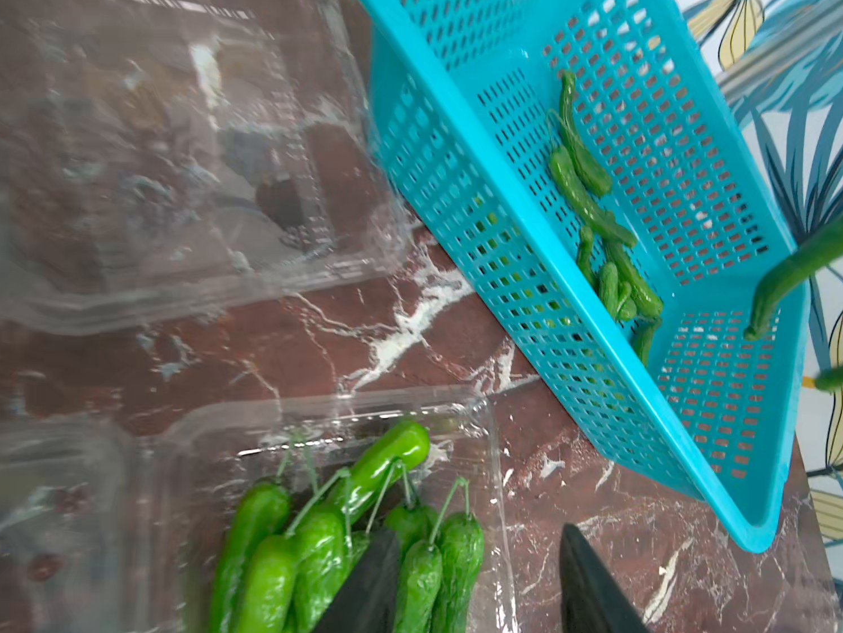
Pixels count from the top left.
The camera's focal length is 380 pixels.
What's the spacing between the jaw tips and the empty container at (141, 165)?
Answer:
21.1 cm
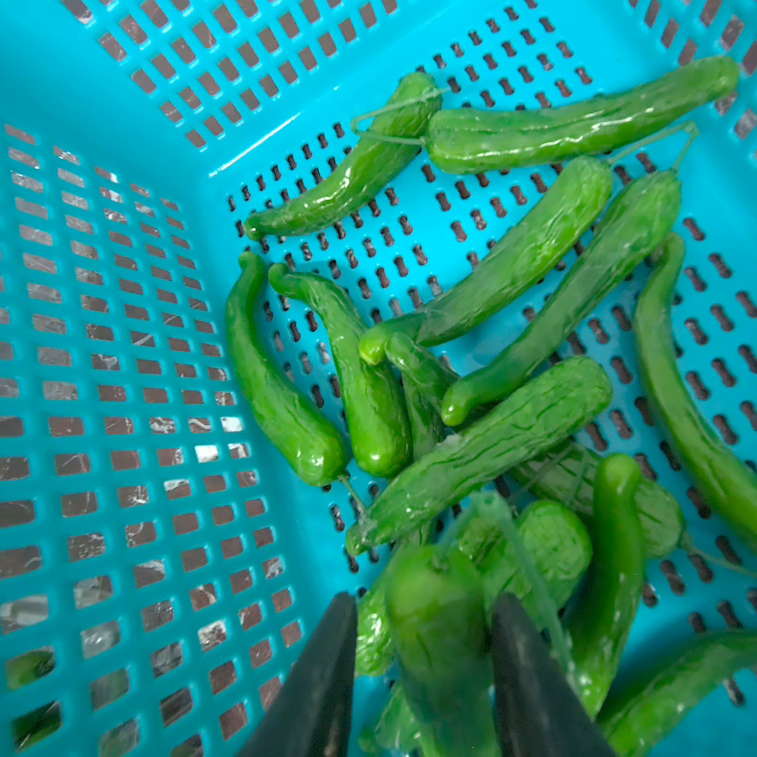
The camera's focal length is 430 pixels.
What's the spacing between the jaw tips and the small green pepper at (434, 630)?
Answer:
1.4 cm
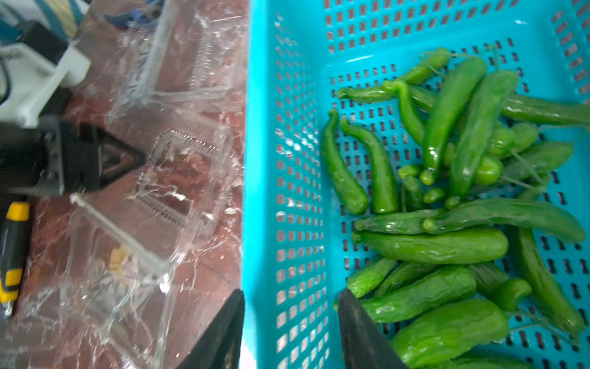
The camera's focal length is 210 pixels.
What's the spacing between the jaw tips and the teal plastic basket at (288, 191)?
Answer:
6.6 cm
